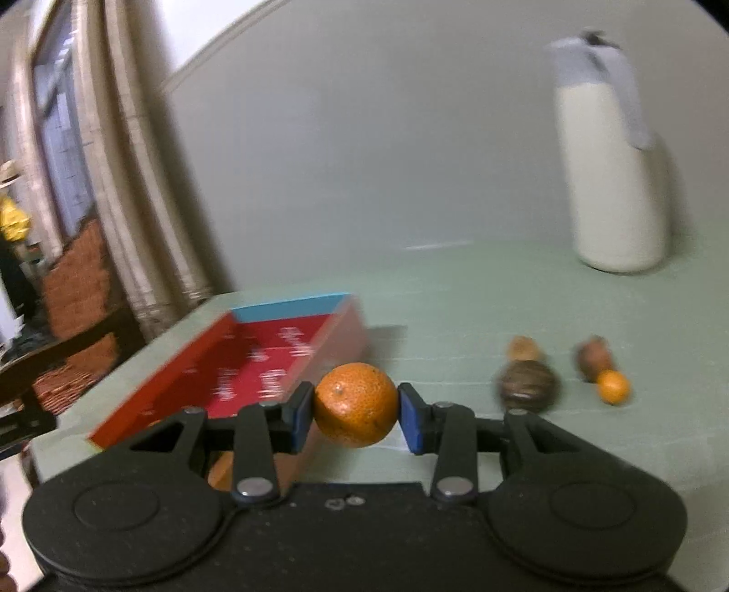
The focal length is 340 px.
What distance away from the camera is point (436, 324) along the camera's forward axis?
13.32 inches

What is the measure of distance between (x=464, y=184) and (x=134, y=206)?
713 millimetres

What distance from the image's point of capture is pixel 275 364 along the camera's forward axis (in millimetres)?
356

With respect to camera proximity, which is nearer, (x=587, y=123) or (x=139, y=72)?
(x=587, y=123)

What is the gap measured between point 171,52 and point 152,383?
81.5cm

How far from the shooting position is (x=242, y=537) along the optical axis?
0.043 metres

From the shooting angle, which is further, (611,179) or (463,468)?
(611,179)

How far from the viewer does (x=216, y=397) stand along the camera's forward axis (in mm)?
327

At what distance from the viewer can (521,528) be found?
0.042 m

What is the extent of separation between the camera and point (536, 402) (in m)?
0.182

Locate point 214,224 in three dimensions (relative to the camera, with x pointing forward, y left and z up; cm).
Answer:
(73.0, 32.9, 19.7)

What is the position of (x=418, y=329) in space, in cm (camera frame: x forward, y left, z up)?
(34.5, -6.4, -2.0)

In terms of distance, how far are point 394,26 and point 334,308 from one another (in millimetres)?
432

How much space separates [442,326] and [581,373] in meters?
0.157

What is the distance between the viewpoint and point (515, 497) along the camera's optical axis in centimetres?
5.0

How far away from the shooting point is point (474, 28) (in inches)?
13.03

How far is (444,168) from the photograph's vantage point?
45.9 cm

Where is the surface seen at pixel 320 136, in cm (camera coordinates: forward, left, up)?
(52.0, 5.9, 29.1)

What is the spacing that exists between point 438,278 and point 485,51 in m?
0.339

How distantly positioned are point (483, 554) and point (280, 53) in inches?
26.35

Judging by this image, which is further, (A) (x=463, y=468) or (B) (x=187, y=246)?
(B) (x=187, y=246)

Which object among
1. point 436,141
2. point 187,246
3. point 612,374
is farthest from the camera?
point 187,246

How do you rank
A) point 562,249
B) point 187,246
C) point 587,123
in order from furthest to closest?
point 187,246
point 562,249
point 587,123
